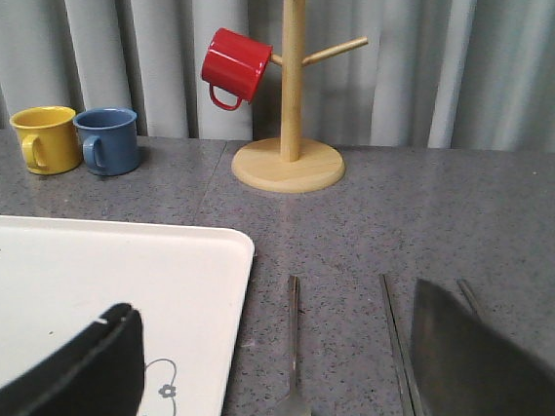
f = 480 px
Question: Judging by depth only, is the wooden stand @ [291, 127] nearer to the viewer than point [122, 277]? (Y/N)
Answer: N.

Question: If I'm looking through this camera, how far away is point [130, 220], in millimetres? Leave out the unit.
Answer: 515

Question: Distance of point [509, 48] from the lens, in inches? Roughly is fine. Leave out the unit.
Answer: 25

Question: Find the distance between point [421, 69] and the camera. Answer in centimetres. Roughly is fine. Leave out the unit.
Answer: 66

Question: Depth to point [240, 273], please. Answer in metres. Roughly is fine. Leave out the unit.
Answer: 0.44

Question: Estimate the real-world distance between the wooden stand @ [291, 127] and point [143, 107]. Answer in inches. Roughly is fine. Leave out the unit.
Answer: 10

